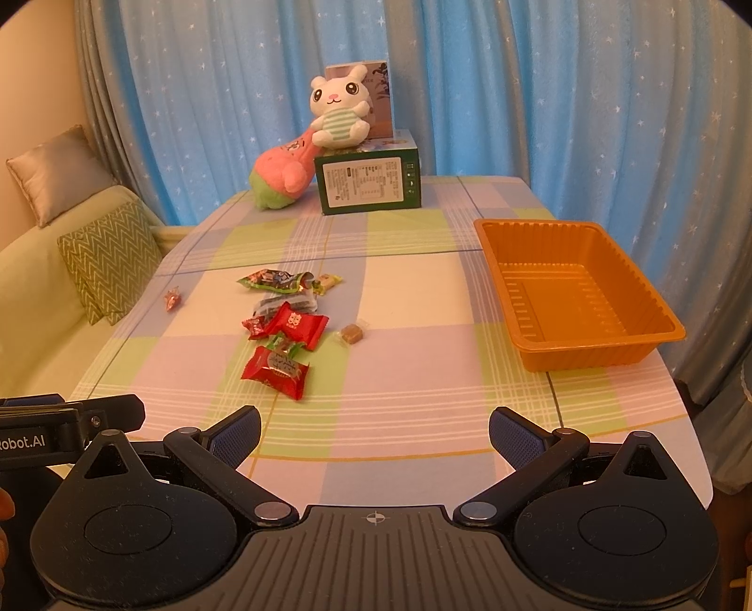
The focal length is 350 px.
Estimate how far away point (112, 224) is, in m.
1.03
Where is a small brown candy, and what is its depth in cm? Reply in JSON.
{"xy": [351, 333], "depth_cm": 40.8}
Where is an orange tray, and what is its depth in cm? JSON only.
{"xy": [578, 304], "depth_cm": 41.8}
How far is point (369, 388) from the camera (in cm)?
35.6
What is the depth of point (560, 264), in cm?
48.9
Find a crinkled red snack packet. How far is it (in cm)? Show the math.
Pixel: (270, 368)
Opposite edges: (249, 361), (304, 383)
Size in pixels = √((304 - 249)² + (383 - 361)²) = 59 px
Physical size ≈ 6.2 cm
Depth = focal length · physical size / size in pixels = 350 · 6.2 / 59 = 36.8 cm
